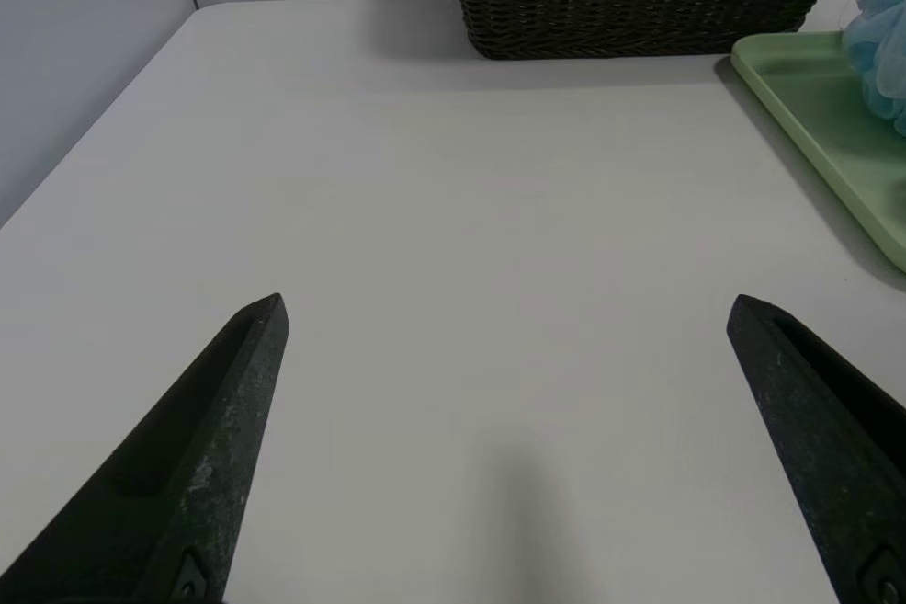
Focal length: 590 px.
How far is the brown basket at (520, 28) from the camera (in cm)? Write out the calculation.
Actual size ≈ 22.7 cm
Edge pixels: (468, 29), (795, 29)
Apparent size = 795 - 468 = 327 px
Depth = focal length · actual size / apparent size = 590 · 22.7 / 327 = 41.0 cm
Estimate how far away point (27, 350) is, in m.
0.248
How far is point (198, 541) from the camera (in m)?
0.075
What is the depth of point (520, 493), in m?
0.193
